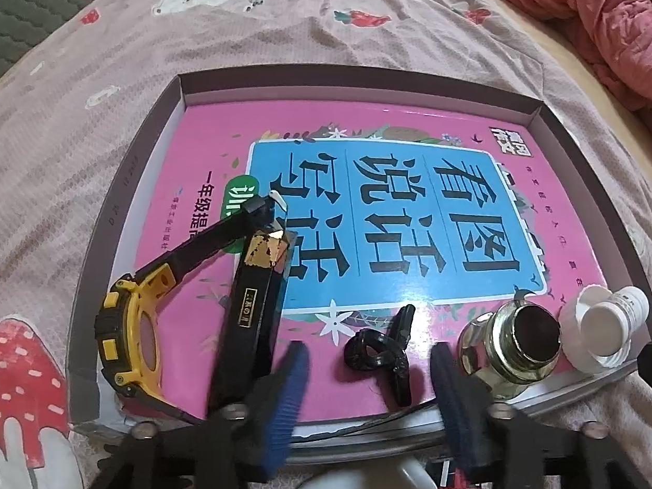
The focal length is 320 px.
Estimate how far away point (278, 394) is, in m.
0.082
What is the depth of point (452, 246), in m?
0.170
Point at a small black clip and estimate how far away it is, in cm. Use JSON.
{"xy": [387, 347], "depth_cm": 12.2}
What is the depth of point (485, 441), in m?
0.068
